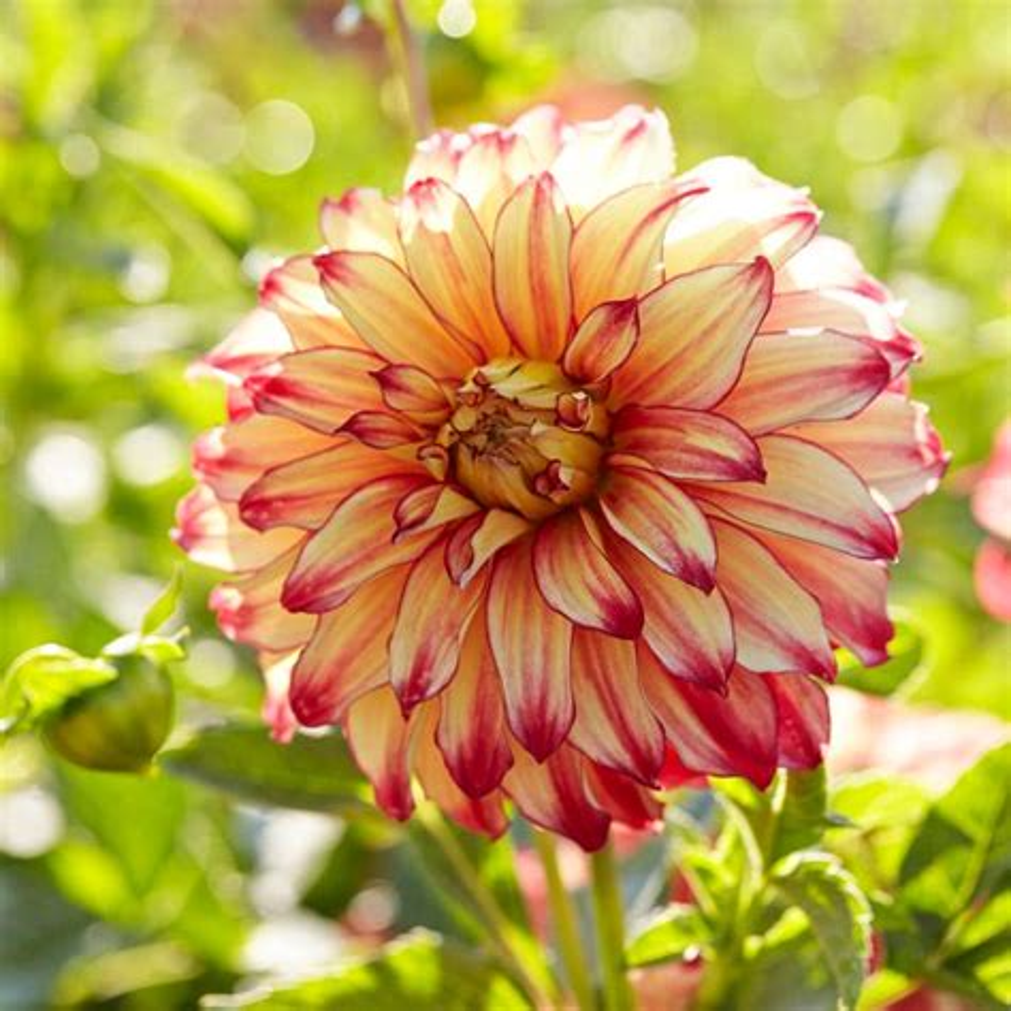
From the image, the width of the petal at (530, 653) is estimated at 1.1 centimetres.
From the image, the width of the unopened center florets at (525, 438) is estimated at 2.4 centimetres.
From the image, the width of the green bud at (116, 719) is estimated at 2.0 centimetres.
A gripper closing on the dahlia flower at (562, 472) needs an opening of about 10.9 centimetres.
